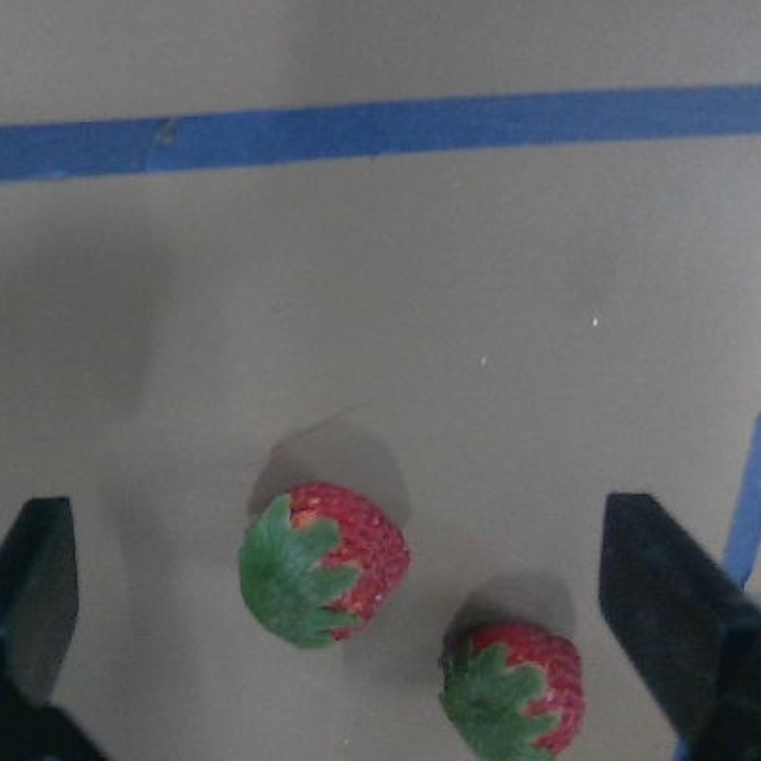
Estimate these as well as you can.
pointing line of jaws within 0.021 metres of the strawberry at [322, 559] yes
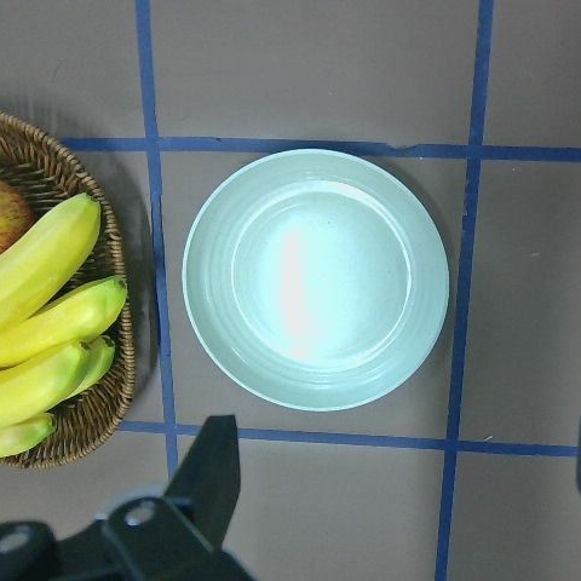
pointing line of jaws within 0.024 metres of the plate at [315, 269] no
